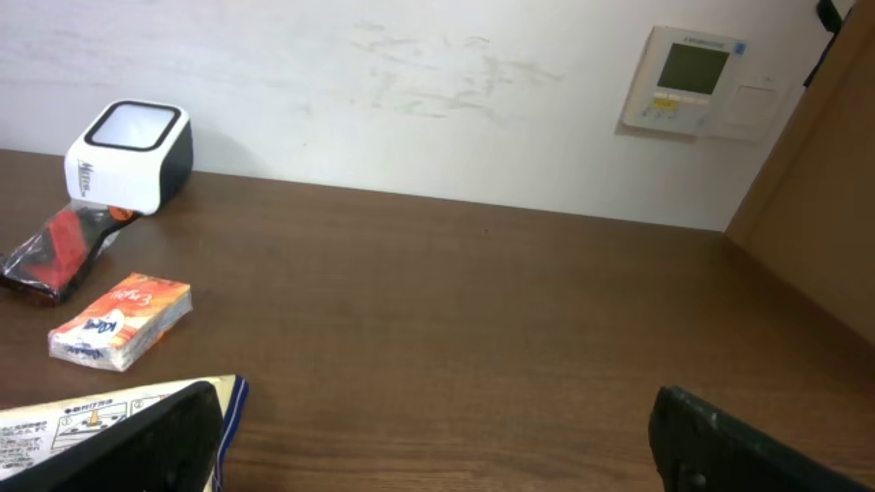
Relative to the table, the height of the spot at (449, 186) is 20 millimetres.
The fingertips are 172 millimetres off the table.
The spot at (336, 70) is 154 millimetres above the table.
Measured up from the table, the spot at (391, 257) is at 0 millimetres.
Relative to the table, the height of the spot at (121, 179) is 41 millimetres.
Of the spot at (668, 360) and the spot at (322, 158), the spot at (322, 158) is higher.
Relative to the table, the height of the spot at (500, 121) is 121 millimetres.
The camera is 247 millimetres above the table.
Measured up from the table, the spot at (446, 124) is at 106 millimetres.
